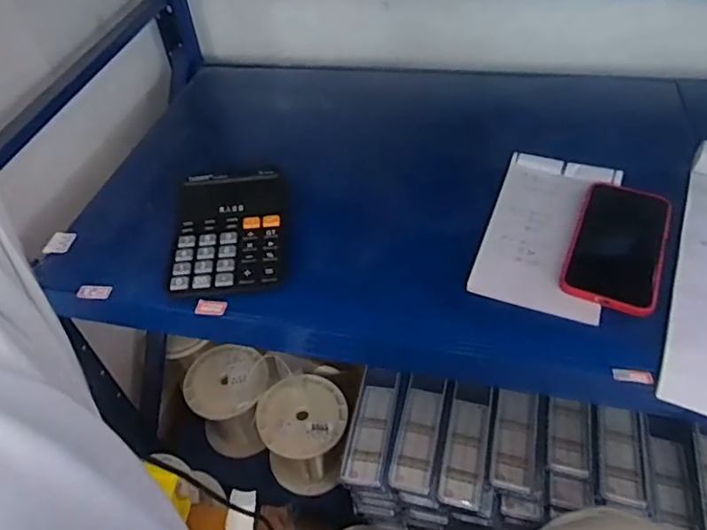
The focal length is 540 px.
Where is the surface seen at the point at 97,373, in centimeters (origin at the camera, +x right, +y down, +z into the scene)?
(-34.9, 14.7, 71.7)

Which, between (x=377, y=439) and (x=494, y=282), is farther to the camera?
(x=377, y=439)

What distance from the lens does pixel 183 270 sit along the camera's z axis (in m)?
0.532

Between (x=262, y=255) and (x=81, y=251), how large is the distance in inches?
8.56

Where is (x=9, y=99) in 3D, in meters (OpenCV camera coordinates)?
(-0.391, -0.188, 0.593)

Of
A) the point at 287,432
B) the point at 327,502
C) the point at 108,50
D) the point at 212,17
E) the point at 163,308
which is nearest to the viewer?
the point at 163,308

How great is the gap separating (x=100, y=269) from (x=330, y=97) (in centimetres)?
37.7

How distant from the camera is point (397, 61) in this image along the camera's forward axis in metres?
0.924

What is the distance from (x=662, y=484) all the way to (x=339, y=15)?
2.742ft

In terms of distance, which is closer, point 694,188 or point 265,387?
point 694,188

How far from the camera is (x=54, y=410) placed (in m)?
0.167

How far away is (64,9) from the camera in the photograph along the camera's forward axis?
0.682 m

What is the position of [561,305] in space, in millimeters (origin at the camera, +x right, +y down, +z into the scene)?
(189, 37, 501)

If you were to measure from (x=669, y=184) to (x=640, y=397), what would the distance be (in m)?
0.269

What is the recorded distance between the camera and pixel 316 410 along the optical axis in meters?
0.828

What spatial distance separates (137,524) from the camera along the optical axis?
16.5 cm

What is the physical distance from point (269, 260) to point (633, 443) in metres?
0.566

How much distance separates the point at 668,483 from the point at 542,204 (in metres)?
0.449

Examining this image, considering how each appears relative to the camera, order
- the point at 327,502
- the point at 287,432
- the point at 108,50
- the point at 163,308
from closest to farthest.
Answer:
the point at 163,308, the point at 108,50, the point at 287,432, the point at 327,502

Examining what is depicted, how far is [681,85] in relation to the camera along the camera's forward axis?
75.2 centimetres

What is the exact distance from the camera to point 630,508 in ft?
2.240

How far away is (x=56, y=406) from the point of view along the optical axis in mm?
169

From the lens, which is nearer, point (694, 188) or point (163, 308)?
point (163, 308)
